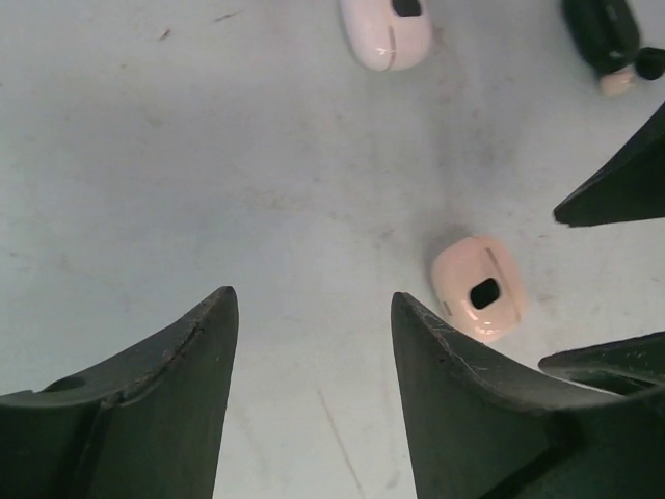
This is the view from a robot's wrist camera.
Express the pale nub's location in a fingertip-centered frame whose axes match the camera (x right, y down, z forward). Units: inches. Answer: (7.7, -5.0, 5.4)
Please state where the tiny black earbud is relative to the camera as three numbers (x, y, z) in inches, using axes x right, y down, z forward. Answer: (9.0, -5.1, 12.0)
